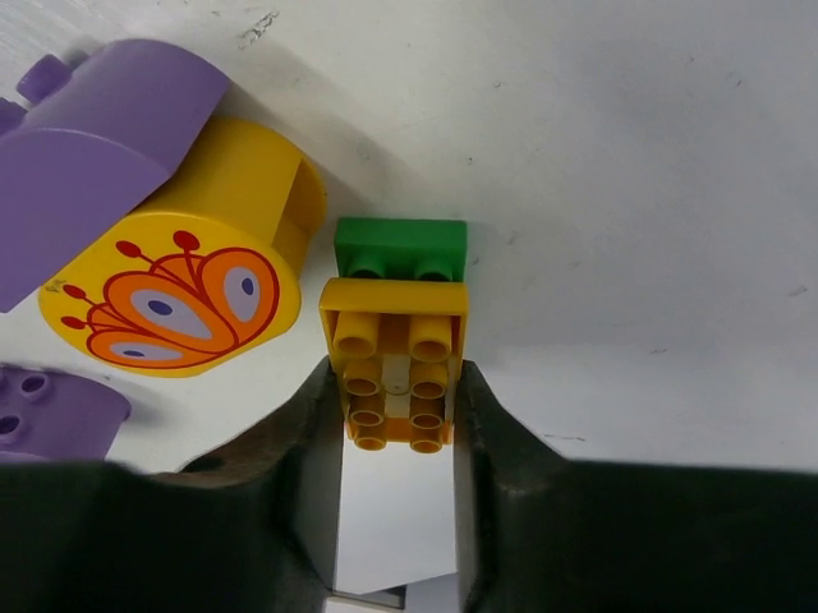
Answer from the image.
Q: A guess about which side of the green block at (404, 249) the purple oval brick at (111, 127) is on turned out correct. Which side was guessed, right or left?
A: left
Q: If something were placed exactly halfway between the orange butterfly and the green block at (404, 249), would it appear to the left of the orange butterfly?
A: no
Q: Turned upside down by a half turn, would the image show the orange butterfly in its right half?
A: yes
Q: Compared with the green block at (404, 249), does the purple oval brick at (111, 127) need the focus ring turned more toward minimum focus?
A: yes
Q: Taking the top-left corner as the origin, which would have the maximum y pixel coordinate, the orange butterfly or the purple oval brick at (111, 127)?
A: the orange butterfly
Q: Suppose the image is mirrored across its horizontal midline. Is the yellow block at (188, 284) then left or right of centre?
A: left
